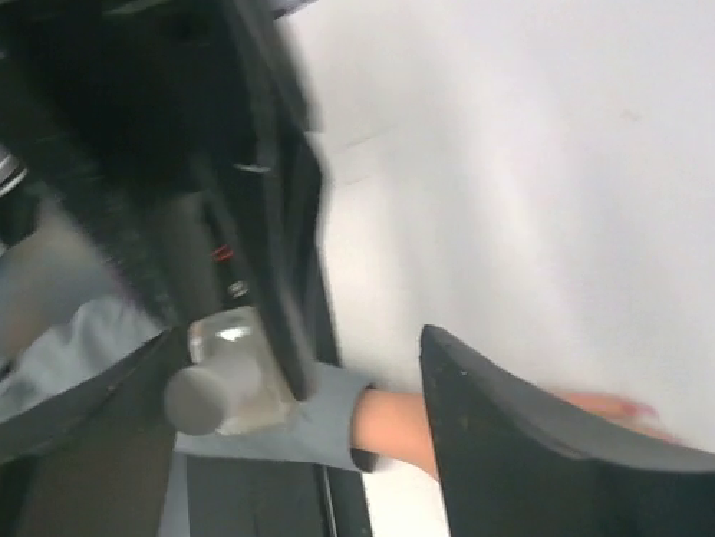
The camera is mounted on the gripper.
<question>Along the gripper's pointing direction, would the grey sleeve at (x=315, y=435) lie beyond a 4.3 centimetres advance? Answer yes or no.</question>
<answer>yes</answer>
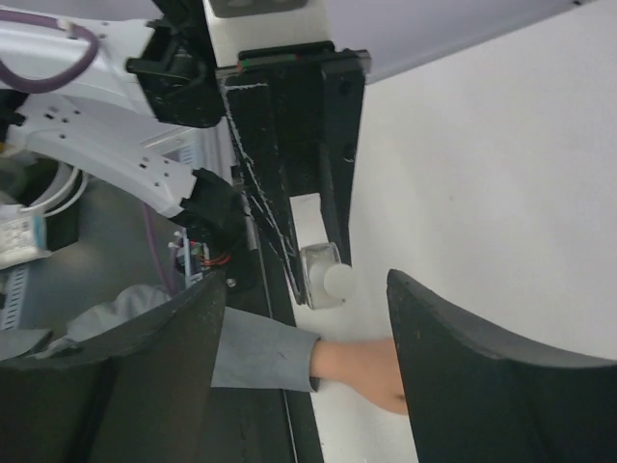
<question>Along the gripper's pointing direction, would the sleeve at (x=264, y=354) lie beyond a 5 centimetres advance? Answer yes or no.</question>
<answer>yes</answer>
